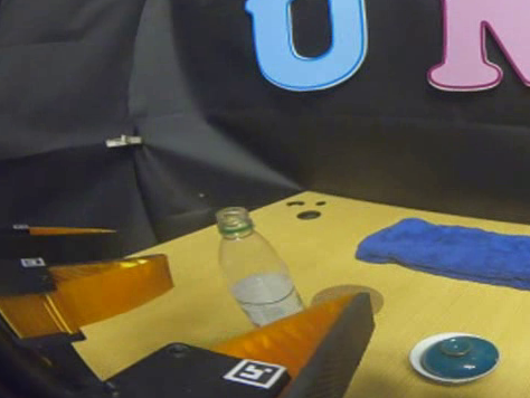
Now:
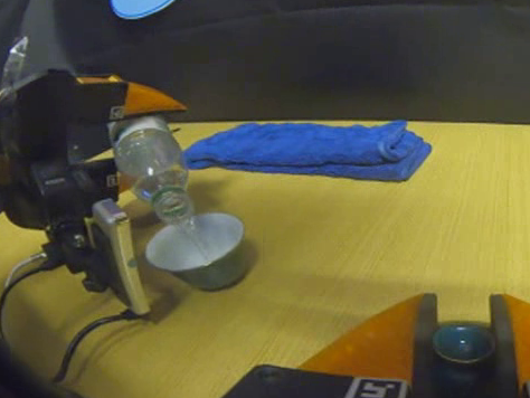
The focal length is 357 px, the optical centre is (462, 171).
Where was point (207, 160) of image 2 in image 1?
[389, 258]
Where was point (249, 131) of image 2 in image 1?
[423, 231]
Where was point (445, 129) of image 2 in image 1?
out of view
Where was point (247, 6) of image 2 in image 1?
[425, 106]
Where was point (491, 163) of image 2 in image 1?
out of view
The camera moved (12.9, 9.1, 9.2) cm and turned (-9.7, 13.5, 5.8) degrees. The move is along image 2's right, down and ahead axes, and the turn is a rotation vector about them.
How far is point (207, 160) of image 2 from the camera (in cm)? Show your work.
In image 1: (389, 258)
Lens distortion: too large to triangulate
Depth ≈ 42.1 cm
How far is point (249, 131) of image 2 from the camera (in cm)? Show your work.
In image 1: (423, 231)
Lens distortion: too large to triangulate
Depth ≈ 47.9 cm
